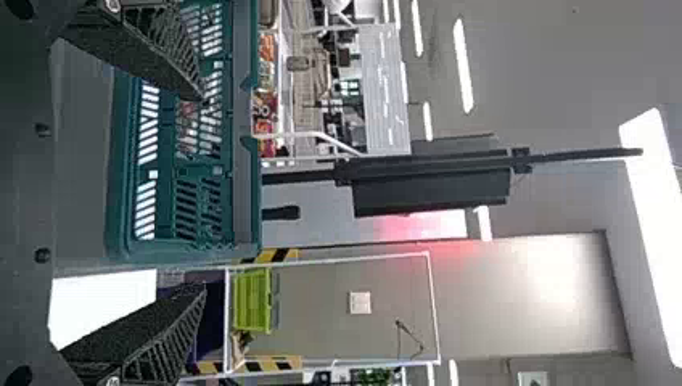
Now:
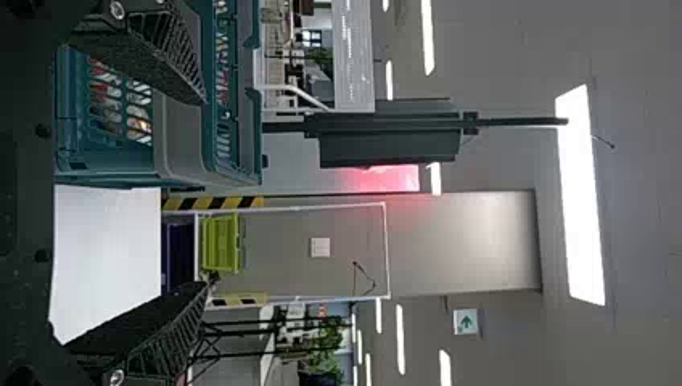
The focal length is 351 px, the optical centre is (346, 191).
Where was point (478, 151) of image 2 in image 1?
[533, 191]
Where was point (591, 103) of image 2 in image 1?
[667, 129]
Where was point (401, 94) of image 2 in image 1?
[439, 133]
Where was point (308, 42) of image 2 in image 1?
[346, 91]
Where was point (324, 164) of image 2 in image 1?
[359, 213]
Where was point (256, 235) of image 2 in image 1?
[291, 290]
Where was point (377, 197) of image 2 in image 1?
[418, 245]
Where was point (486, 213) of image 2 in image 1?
[548, 260]
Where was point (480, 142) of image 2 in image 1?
[534, 180]
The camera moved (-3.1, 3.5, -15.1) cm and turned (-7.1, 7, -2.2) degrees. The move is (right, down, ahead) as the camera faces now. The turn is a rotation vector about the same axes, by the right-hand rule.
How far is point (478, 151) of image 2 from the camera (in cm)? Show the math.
In image 1: (533, 191)
Lens distortion: small
Corrected for the turn = (533, 191) rotated by (7.1, -7, 2.2) degrees = (483, 155)
Shift in x = 483 - 478 = 5 px, too small to triangulate
Estimated depth ≈ 334.0 cm
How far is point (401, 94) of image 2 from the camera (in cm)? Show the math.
In image 1: (439, 133)
Lens distortion: small
Corrected for the turn = (439, 133) rotated by (7.1, -7, 2.2) degrees = (399, 92)
Shift in x = 399 - 401 = -2 px, too small to triangulate
Estimated depth ≈ 607.1 cm
